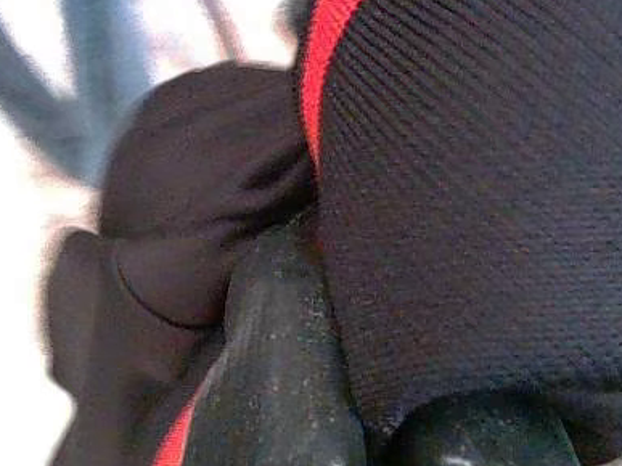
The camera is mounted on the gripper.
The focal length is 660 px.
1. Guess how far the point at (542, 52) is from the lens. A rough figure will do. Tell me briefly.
The distance between the lens and the point at (542, 52) is 0.06 meters.
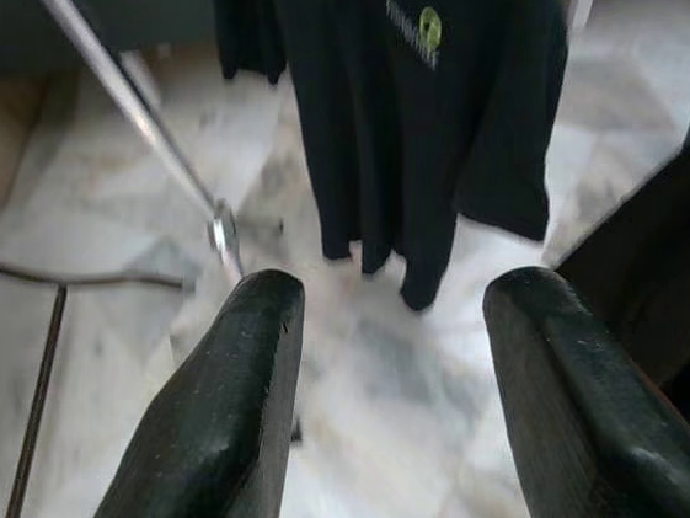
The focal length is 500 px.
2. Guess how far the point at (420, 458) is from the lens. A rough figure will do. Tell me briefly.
The distance between the lens and the point at (420, 458) is 0.80 meters.
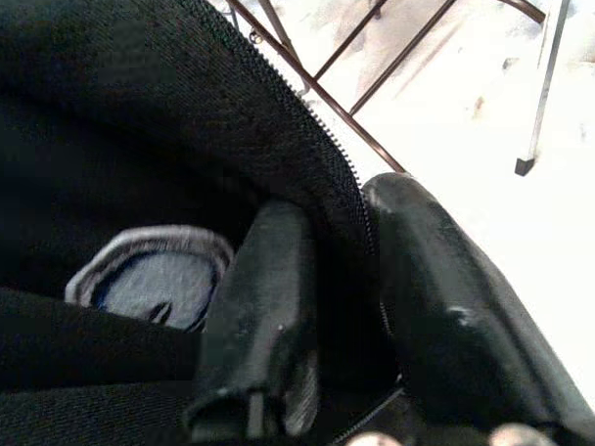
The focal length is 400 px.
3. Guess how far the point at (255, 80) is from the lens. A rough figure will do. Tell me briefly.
The distance between the lens and the point at (255, 80) is 0.07 meters.
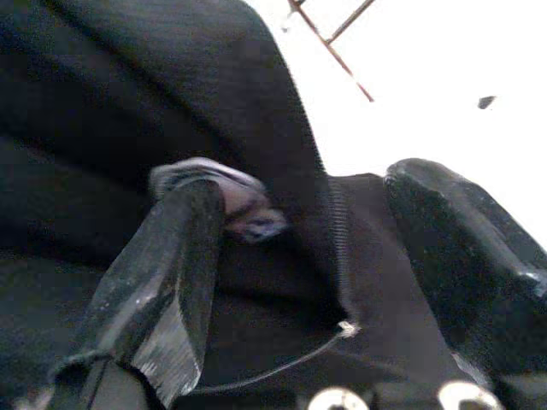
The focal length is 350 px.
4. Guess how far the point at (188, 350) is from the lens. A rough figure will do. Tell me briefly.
The distance between the lens and the point at (188, 350) is 0.07 meters.
